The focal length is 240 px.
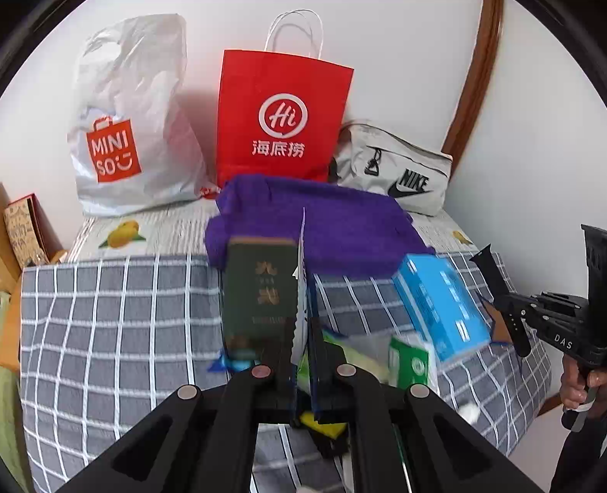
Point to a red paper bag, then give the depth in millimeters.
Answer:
(281, 120), 376 millimeters

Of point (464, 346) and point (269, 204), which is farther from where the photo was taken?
point (269, 204)

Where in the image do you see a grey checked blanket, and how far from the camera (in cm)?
(111,324), 19.3 cm

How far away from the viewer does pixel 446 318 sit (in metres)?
0.237

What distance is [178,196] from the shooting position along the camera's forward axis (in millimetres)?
357

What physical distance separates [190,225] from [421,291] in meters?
0.355

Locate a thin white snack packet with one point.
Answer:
(302, 266)

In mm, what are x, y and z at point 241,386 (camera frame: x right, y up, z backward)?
(-19, -41, -60)

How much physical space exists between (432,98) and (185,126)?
2.208 feet

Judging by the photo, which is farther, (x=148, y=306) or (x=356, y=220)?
(x=356, y=220)

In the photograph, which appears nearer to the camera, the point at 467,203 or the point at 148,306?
the point at 148,306

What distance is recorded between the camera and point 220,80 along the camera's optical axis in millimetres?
302

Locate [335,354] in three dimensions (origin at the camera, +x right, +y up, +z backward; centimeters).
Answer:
(1.2, -4.0, -8.2)

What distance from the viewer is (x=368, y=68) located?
447 mm

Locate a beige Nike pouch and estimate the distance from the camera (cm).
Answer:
(397,170), 47.8 cm

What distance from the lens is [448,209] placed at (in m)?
0.741

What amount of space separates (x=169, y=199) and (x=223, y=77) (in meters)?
0.225

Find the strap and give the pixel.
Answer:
[490, 271]

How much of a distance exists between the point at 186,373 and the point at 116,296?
0.430ft

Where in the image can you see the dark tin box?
[260,293]

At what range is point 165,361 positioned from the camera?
18.7 centimetres

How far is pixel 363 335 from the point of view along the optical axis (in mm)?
262

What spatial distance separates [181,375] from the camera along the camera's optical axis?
18.3 centimetres
